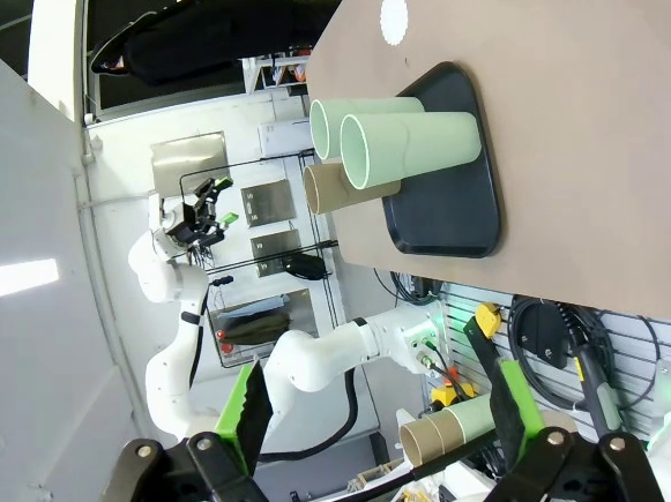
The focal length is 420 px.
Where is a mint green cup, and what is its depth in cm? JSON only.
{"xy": [385, 147], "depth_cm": 43.6}
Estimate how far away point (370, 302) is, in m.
3.754
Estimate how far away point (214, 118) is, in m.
4.088
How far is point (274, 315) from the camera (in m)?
4.083
